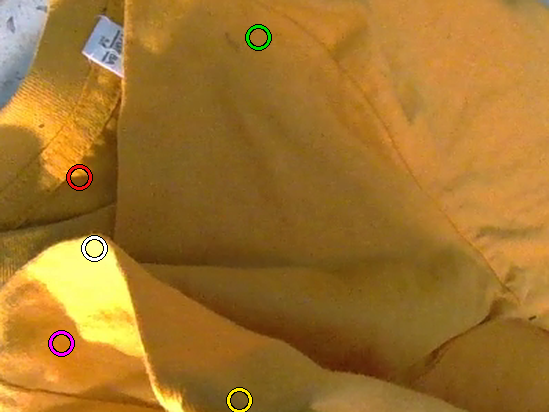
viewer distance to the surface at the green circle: 186 mm
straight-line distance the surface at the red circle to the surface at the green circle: 76 mm
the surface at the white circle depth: 123 mm
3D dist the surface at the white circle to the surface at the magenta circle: 46 mm
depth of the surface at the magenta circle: 152 mm
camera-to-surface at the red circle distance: 170 mm
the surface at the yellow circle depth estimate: 84 mm
